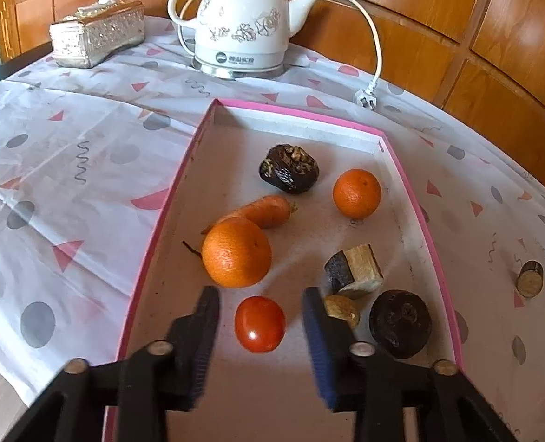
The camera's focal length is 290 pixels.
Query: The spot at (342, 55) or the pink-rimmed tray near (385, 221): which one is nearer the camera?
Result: The pink-rimmed tray near (385, 221).
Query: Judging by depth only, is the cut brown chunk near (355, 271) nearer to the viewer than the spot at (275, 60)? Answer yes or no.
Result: Yes.
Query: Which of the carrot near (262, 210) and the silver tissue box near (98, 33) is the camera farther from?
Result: The silver tissue box.
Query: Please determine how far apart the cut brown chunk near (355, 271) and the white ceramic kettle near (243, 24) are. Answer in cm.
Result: 35.1 cm.
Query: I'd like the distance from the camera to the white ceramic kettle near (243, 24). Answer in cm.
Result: 32.3 cm.
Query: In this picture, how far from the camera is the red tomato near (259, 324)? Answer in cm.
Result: 13.6 cm.
